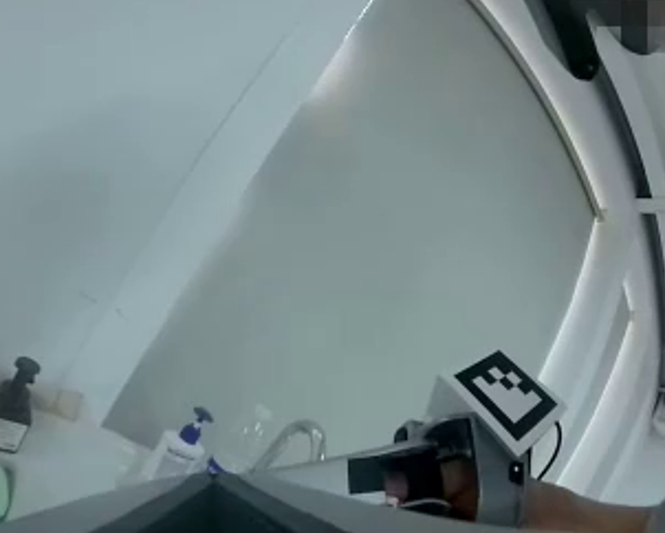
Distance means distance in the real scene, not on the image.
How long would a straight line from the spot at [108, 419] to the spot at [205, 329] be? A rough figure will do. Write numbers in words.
twelve inches
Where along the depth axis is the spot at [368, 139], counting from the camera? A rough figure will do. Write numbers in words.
thirty-six inches
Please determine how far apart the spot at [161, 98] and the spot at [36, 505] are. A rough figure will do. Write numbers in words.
twenty-five inches
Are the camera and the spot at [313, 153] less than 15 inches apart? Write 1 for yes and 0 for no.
0
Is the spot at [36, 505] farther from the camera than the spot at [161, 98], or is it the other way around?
the spot at [161, 98]
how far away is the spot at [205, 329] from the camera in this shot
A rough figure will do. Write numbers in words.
twenty-seven inches
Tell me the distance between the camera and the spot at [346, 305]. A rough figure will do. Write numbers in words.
thirty-five inches
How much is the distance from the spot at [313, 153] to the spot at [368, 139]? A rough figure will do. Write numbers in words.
seven inches
